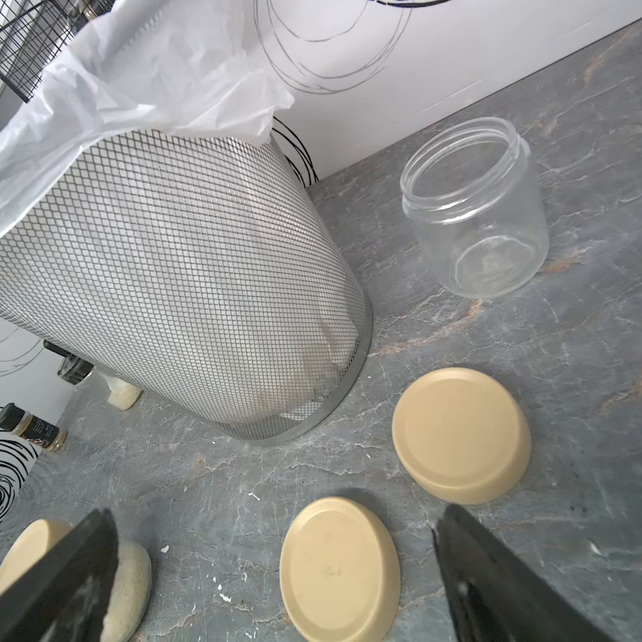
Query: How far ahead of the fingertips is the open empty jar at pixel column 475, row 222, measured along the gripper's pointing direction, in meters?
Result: 0.178 meters.
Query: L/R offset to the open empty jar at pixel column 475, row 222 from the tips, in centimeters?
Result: 12.9 centimeters right.
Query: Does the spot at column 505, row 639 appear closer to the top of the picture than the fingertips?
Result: No.
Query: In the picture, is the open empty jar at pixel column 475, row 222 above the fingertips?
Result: Yes.
